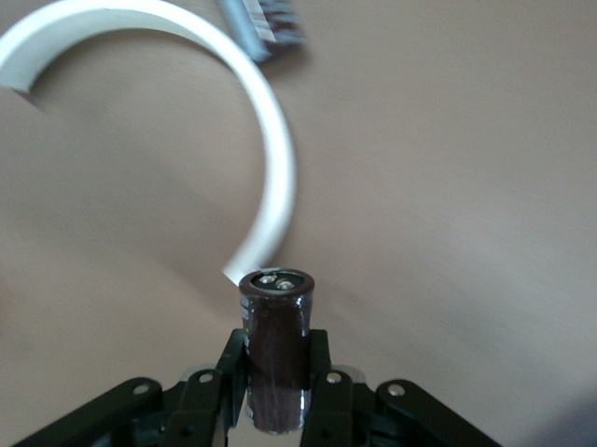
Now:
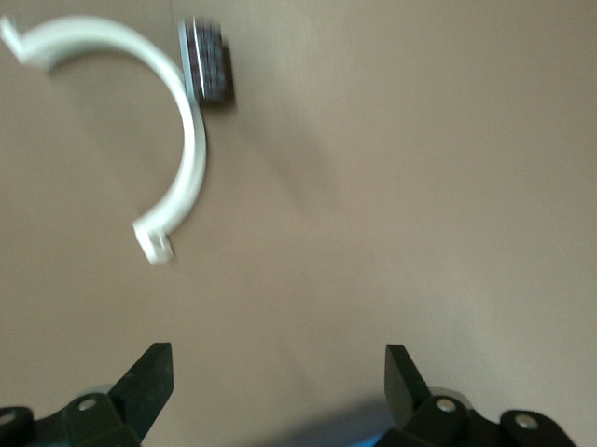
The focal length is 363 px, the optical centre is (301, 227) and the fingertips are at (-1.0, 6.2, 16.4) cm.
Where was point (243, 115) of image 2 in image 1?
[323, 66]
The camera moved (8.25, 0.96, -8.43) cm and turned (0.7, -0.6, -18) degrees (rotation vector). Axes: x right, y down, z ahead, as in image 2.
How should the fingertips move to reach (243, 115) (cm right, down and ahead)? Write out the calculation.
Match in image 1: (323, 66)
Lens distortion: small
Corrected for the turn = (323, 66) rotated by (-0.7, 0.6, 18) degrees = (374, 86)
Shift in x = 374 - 243 = 131 px
Pixels from centre = 374 - 301 = 73 px
Depth = (focal length * move right - pixels from centre * move ahead) / shift = (363 * 8.25 - 73 * (-8.43)) / 131 = (2994.75 - (-615.39)) / 131 = 3610.14 / 131 = 27.6 cm
Right of the camera = (x - centre x) * depth / focal length = (243 - 301) * 27.6 / 363 = -4.4 cm
Down from the camera = (y - centre y) * depth / focal length = (115 - 227) * 27.6 / 363 = -8.5 cm
From the fingertips = (right, down, depth) - fingertips = (-4.4, -8.5, 27.6) - (-1.0, 6.2, 16.4) = (-3.4, -14.7, 11.2) cm
Between the fingers? no
